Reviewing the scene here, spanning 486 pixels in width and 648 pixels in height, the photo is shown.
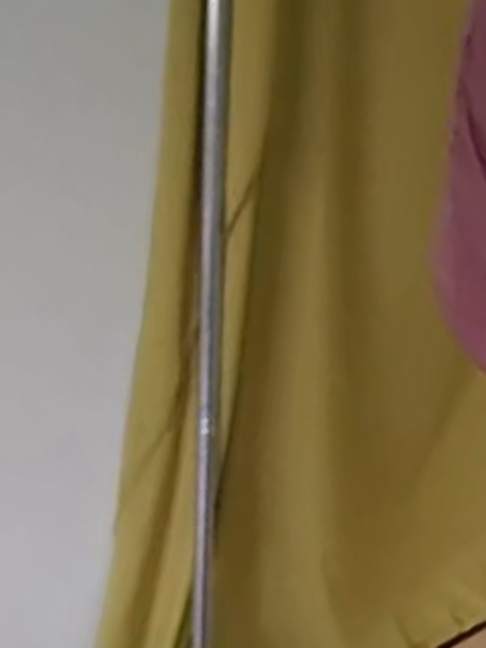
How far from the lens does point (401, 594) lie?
1.782 m

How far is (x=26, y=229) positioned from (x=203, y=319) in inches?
11.84

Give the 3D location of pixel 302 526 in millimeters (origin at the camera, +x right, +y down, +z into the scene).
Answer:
(88, 298, 1604)

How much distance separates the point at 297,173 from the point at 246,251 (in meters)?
0.106

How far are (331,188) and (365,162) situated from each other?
0.067 metres

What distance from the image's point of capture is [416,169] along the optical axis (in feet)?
4.801

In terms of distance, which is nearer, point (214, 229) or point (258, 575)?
point (214, 229)

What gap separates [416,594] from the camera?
180.2 cm

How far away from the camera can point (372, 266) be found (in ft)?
4.887

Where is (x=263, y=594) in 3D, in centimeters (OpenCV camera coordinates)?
(3.1, 39.8, 158.8)

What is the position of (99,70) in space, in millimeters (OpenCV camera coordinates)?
(-139, -242, 1088)

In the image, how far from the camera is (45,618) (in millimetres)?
1394

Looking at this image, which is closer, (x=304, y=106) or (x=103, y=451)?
(x=304, y=106)

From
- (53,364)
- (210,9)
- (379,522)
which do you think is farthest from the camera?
(379,522)

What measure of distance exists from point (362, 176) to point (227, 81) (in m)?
0.290

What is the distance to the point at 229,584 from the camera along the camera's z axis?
1.521m

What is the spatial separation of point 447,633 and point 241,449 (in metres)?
0.657

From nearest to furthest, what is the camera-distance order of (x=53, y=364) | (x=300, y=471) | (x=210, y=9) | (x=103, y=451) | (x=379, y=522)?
(x=210, y=9), (x=53, y=364), (x=103, y=451), (x=300, y=471), (x=379, y=522)

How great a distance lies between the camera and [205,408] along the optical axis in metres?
1.311

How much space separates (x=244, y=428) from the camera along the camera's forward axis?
4.611 feet

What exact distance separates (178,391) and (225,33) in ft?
1.339

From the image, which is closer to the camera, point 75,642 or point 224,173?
point 224,173

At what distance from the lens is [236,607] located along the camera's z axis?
1.557 m
